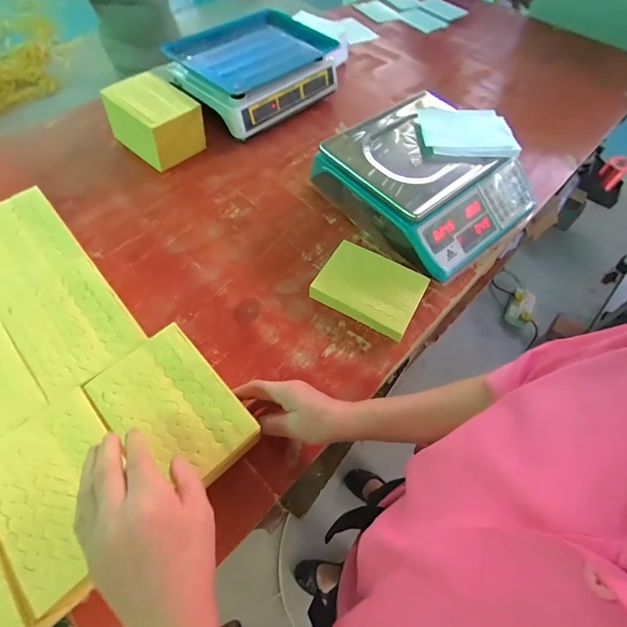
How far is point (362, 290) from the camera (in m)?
0.575
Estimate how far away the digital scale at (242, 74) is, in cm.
82.3
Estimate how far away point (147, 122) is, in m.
0.668
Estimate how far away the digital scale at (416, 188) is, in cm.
66.4
